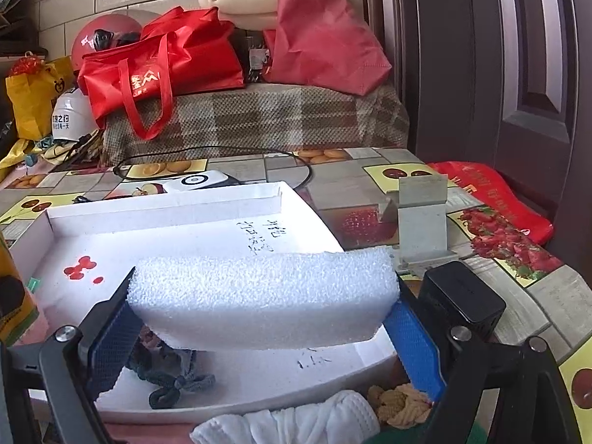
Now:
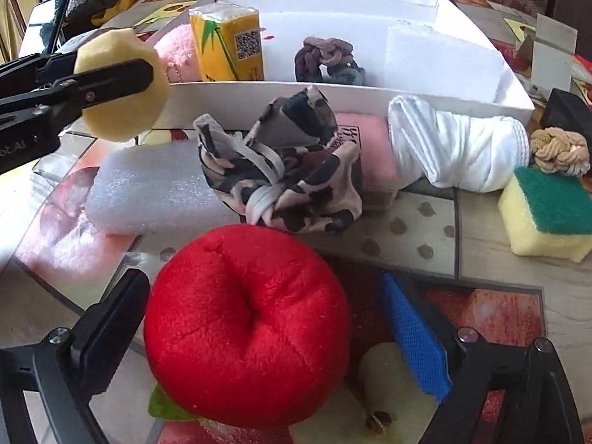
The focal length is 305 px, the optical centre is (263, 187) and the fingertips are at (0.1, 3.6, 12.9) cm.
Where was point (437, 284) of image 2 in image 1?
out of view
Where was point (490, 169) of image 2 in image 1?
out of view
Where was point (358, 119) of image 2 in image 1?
[161, 440]
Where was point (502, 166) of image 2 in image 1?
out of view
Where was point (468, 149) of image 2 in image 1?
out of view
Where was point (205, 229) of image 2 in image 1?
out of view
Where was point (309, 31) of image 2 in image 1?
[142, 259]
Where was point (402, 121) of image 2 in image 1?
out of view
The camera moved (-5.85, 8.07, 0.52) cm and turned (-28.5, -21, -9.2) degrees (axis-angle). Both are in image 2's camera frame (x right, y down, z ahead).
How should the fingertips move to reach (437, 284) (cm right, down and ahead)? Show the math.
Match in image 1: out of view, so can't triangulate
Estimated depth ≈ 11.6 cm
Right of the camera ≈ 7.9 cm
Down from the camera ≈ 4.4 cm
Offset = (right, down, depth) - fingertips = (7.9, 4.4, 11.6) - (0.1, 3.6, 12.9) = (7.8, 0.8, -1.3) cm
Is that point where the fingertips would close? no
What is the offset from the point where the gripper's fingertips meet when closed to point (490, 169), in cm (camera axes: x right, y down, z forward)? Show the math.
Match in image 1: out of view, so can't triangulate
Estimated depth ≈ 12.4 cm
Right of the camera ≈ 11.7 cm
Down from the camera ≈ -0.9 cm
Offset = (right, down, depth) - fingertips = (11.7, -0.9, 12.4) - (0.1, 3.6, 12.9) = (11.6, -4.5, -0.5) cm
Is that point where the fingertips would close? no
